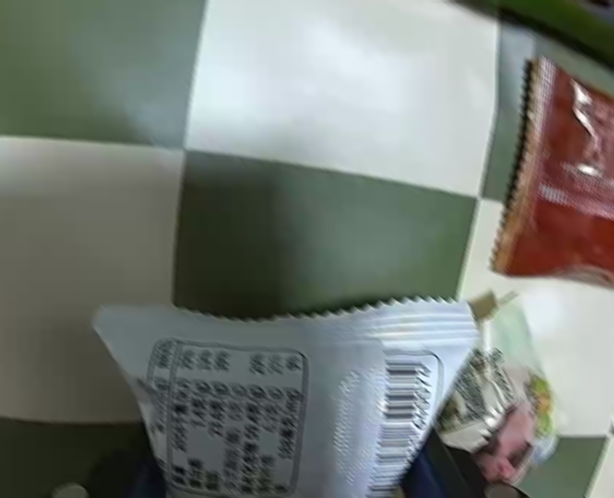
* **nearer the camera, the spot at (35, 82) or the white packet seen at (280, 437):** white packet seen at (280, 437)
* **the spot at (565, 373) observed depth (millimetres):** 137
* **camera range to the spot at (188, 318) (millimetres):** 95
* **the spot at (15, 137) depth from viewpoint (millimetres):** 105
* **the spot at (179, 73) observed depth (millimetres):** 112
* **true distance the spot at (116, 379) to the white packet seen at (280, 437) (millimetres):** 57
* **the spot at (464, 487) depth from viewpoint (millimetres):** 78
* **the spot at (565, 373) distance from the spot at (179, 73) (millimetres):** 154
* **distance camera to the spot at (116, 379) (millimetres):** 115
